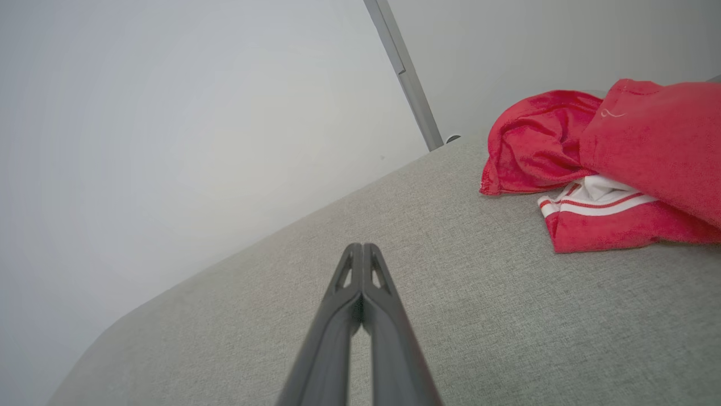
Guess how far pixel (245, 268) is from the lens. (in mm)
411 mm.
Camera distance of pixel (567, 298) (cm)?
16.6 cm.
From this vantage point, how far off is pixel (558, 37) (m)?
0.531 m.
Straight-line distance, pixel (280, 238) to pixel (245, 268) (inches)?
2.6 in.
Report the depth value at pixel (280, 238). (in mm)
426 mm.
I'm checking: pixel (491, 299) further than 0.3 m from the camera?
Nope.
